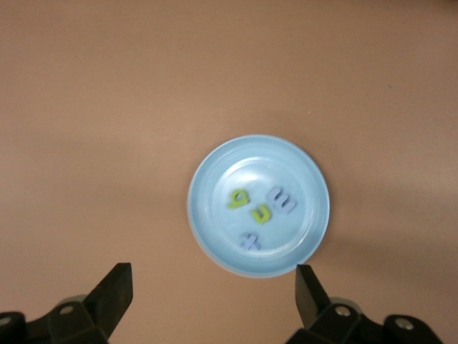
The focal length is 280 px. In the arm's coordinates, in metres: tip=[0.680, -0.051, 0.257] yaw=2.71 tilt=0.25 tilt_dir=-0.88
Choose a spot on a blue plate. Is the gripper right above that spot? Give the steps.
Blue plate: pixel (258, 197)
Spot straight below the gripper: (261, 220)
Gap right in the picture ≈ -0.004 m
Gap up in the picture ≈ 0.033 m
Picture right, in the arm's axes = (cos(yaw), sin(yaw)) = (cos(2.71), sin(2.71)) = (-0.908, 0.418)
Picture up, in the arm's axes = (-sin(yaw), cos(yaw)) = (-0.418, -0.908)
Move = gap right * picture right + gap up * picture up = -0.004 * (-0.908, 0.418) + 0.033 * (-0.418, -0.908) = (-0.010, -0.032) m
Target = tip + move = (0.680, -0.051) + (-0.010, -0.032) = (0.670, -0.083) m
Distance to move = sqrt((-0.010)^2 + (-0.032)^2) = 0.034 m
Lined up (within 0.02 m)? 0.034 >= 0.02, so no
